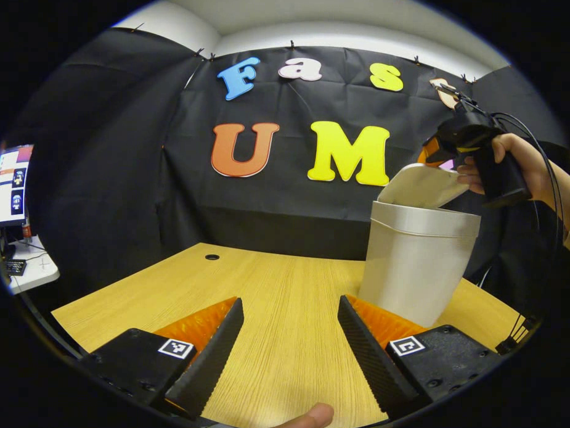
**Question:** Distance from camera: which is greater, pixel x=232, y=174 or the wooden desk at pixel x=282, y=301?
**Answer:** pixel x=232, y=174

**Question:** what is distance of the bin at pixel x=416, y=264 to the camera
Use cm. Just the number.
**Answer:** 27

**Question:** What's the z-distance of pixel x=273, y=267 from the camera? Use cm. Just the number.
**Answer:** 63

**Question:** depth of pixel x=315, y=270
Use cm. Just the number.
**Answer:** 63

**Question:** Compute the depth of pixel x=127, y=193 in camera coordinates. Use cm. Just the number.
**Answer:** 67

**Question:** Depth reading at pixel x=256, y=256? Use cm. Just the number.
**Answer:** 72

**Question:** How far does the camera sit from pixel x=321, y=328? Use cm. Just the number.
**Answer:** 33

